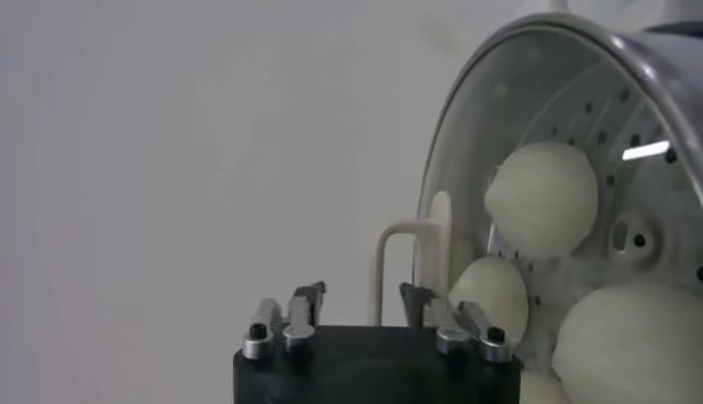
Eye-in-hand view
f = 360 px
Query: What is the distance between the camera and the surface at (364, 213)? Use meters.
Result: 0.547 m.
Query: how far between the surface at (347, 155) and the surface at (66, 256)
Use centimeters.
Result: 44.9 cm.
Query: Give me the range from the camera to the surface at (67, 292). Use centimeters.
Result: 53.9 cm.
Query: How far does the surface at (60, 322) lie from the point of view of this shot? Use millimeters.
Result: 539 mm.
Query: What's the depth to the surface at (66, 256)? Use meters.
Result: 0.538 m.
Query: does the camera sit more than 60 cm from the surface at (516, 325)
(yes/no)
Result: No.
